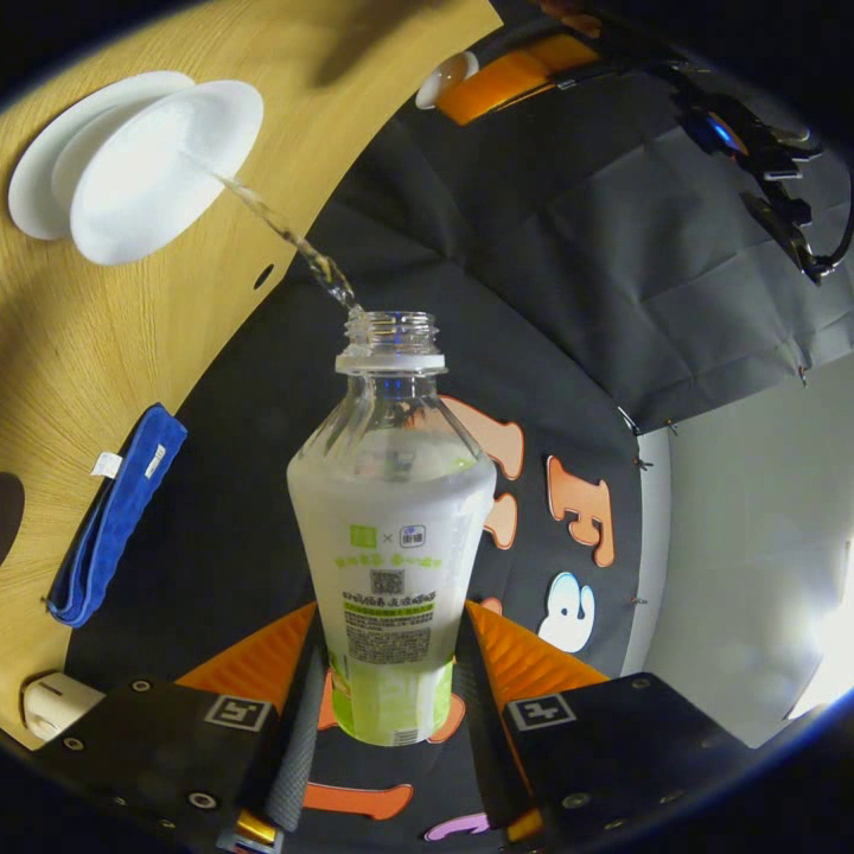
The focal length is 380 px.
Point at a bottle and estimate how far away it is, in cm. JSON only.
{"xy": [392, 470], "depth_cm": 8.5}
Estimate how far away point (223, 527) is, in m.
0.459
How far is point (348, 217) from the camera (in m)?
0.658
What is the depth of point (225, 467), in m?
0.494
